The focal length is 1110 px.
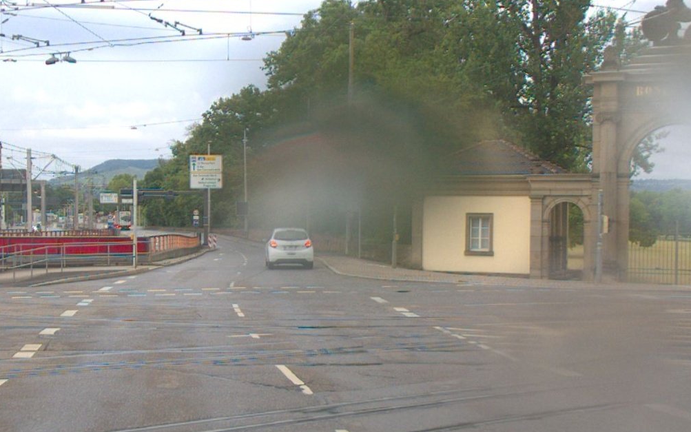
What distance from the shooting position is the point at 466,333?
18.3 metres

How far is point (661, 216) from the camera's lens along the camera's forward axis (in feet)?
151

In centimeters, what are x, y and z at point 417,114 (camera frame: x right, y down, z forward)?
(359, -489, 5702)

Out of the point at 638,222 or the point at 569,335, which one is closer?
the point at 569,335

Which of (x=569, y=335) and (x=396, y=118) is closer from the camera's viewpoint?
(x=569, y=335)

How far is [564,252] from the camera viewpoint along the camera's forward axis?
174ft

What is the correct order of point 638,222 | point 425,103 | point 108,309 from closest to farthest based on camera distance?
point 108,309, point 638,222, point 425,103

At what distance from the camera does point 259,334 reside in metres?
17.7

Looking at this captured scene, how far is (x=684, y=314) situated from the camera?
75.5 ft

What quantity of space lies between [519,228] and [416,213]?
15.0 feet

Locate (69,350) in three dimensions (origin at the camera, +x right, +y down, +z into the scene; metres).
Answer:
(-3.84, 1.79, 15.19)

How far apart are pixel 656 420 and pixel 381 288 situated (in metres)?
18.8

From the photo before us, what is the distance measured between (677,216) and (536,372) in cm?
3430

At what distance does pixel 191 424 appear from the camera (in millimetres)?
9283

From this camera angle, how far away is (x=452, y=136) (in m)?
56.2

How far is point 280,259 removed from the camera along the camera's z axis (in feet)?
133

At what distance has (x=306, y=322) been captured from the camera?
19870 millimetres

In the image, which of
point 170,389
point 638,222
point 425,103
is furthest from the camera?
point 425,103

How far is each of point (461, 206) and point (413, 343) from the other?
33494 mm

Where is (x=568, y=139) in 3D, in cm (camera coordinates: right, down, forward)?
(1273, -418, 6540)

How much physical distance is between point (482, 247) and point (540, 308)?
26.3m

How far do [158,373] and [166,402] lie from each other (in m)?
2.21

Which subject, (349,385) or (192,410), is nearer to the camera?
(192,410)
